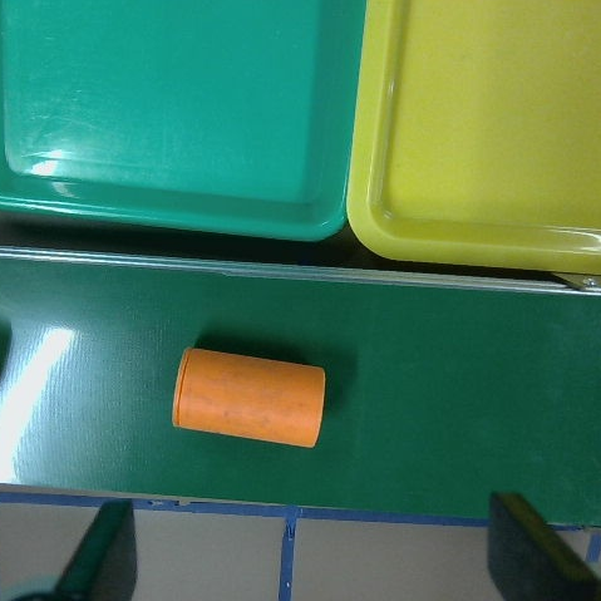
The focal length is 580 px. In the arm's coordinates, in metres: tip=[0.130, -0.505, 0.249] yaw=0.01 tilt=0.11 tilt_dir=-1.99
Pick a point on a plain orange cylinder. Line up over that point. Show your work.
Plain orange cylinder: pixel (232, 394)
Where the gripper would land: (299, 333)
Gap right in the image ~ -0.036 m
Gap up in the image ~ -0.025 m
Image right, in the arm's axes = (cos(yaw), sin(yaw)) = (cos(0.01), sin(0.01)) = (1.000, 0.010)
Image up, in the arm's axes = (-sin(yaw), cos(yaw)) = (-0.010, 1.000)
Move = gap right * image right + gap up * image up = -0.036 * (1.000, 0.010) + (-0.025) * (-0.010, 1.000) = (-0.036, -0.025) m
Goal = tip + move = (0.130, -0.505) + (-0.036, -0.025) = (0.094, -0.530) m
Length of the move = sqrt((-0.036)**2 + (-0.025)**2) = 0.044 m
Lined up before the move (within 0.02 m)? 0.044 >= 0.02, so no
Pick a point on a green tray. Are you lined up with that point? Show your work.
Green tray: pixel (163, 112)
Where the gripper would land: (299, 333)
Gap right in the image ~ -0.084 m
Gap up in the image ~ 0.131 m
Image right, in the arm's axes = (cos(yaw), sin(yaw)) = (cos(0.01), sin(0.01)) = (1.000, 0.010)
Image up, in the arm's axes = (-sin(yaw), cos(yaw)) = (-0.010, 1.000)
Move = gap right * image right + gap up * image up = -0.084 * (1.000, 0.010) + 0.131 * (-0.010, 1.000) = (-0.085, 0.130) m
Goal = tip + move = (0.130, -0.505) + (-0.085, 0.130) = (0.045, -0.375) m
Length of the move = sqrt((-0.085)**2 + 0.130**2) = 0.155 m
Lined up (within 0.02 m)? 0.155 >= 0.02, so no
